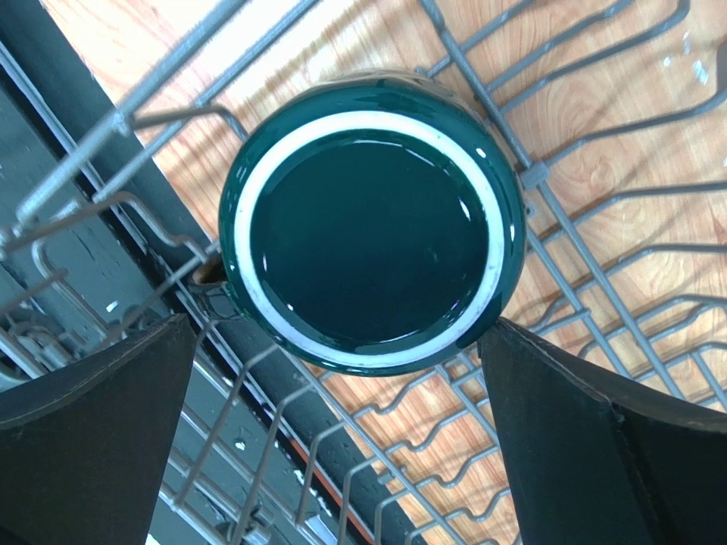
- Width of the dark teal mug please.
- 8.0 centimetres.
